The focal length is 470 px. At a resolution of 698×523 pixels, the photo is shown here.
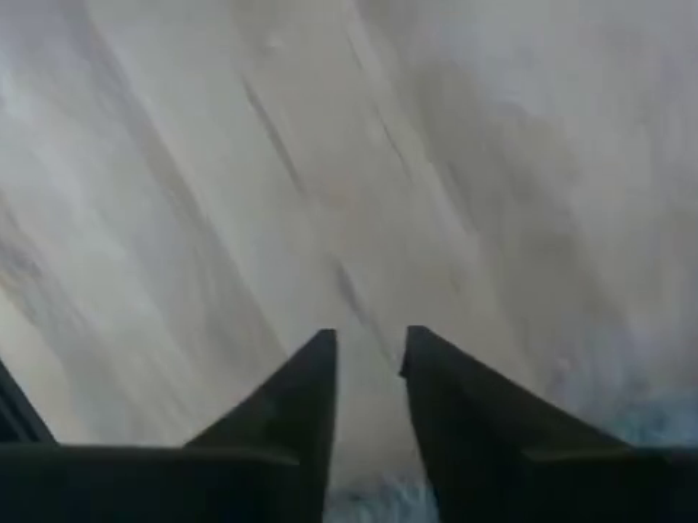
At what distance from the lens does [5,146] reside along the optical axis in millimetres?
191

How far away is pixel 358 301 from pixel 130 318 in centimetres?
10.5

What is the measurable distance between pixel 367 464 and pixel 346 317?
0.072m

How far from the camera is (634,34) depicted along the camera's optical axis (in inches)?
5.90

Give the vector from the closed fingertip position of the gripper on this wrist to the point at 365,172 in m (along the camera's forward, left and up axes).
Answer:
(0.065, -0.001, 0.052)

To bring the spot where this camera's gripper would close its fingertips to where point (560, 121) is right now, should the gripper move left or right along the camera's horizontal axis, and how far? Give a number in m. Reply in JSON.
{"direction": "right", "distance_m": 0.065}

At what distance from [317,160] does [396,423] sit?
11.6 cm

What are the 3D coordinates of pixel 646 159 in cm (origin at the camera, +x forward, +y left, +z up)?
(16.0, -9.8, 3.4)

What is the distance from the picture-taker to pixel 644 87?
0.154m

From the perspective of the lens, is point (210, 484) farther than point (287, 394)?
No

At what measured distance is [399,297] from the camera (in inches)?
7.37

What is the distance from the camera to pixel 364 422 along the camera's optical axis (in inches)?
8.11

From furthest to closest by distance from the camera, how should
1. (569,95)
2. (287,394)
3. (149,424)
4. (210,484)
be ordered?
(149,424) → (569,95) → (287,394) → (210,484)

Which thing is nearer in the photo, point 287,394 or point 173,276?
point 287,394

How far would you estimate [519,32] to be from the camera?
0.154 metres

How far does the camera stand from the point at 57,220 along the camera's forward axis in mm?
198

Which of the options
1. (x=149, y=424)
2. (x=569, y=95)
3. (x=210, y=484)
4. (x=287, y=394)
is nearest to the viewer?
(x=210, y=484)

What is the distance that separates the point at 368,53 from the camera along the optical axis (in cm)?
16.2

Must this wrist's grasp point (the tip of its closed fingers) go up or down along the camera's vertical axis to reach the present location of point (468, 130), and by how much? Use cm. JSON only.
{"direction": "up", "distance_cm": 6.5}

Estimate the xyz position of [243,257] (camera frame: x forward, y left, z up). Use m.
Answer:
(0.191, 0.043, 0.001)

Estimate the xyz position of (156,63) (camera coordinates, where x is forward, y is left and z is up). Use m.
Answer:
(0.173, 0.072, 0.074)

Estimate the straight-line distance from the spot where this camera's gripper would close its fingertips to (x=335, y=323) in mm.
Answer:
86

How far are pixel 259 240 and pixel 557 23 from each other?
127 millimetres

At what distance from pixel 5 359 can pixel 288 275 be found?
0.517 ft

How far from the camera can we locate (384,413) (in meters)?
0.203

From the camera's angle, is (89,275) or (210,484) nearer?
(210,484)

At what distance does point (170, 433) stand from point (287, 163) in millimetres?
145
